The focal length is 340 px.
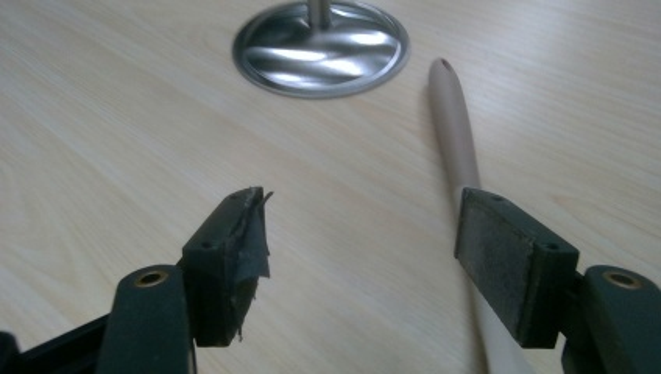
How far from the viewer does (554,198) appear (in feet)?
0.639

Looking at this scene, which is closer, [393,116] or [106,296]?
[106,296]

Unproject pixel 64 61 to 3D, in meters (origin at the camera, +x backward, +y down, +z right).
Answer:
(-0.280, -0.104, -0.221)

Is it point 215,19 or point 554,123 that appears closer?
point 554,123

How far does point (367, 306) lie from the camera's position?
0.532ft

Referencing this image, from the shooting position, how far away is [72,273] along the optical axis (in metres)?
0.174

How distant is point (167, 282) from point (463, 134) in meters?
0.198

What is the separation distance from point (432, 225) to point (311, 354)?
92 mm

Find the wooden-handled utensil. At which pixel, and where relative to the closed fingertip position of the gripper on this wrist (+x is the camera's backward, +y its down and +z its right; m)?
[455, 130], offset (-0.105, -0.043, 0.072)

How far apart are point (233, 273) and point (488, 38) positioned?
1.006ft

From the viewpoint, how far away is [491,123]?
0.231 metres

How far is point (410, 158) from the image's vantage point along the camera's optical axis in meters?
0.214

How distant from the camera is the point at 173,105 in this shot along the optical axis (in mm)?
247

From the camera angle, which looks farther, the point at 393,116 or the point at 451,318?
the point at 393,116

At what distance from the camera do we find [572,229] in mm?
183

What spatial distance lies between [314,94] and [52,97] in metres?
0.198

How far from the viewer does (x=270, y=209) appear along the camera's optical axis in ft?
0.637

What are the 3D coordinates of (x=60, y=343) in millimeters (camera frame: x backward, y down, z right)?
(-58, 27, -46)
